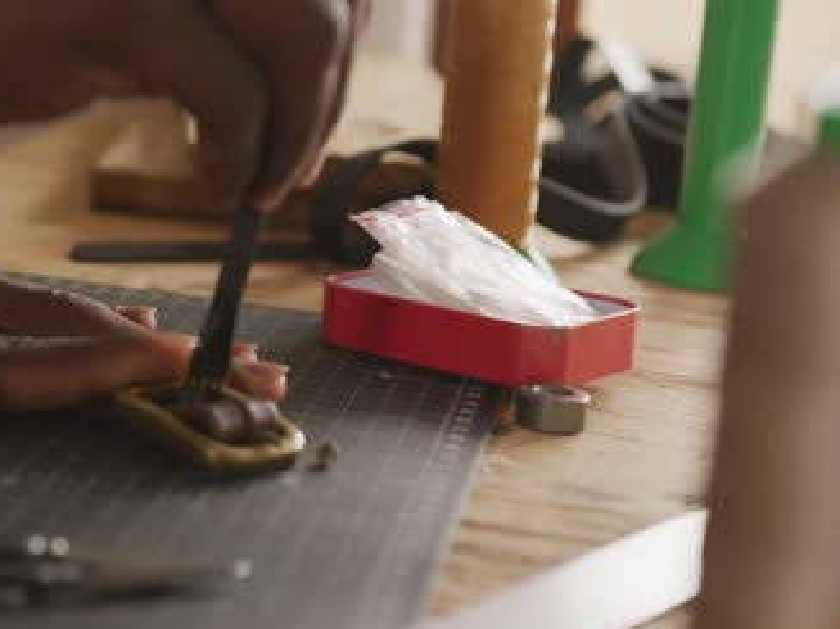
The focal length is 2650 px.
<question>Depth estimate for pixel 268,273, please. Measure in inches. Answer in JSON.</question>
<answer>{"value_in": 36.5}</answer>
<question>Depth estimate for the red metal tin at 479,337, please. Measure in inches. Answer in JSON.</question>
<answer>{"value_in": 30.7}</answer>
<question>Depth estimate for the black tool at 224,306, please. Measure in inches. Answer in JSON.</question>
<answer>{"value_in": 28.7}</answer>
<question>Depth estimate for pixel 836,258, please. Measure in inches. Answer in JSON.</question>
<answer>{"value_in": 21.1}</answer>
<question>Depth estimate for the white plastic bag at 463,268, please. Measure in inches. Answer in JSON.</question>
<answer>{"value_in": 31.5}</answer>
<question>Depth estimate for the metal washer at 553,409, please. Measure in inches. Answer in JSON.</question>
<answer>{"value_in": 29.8}</answer>
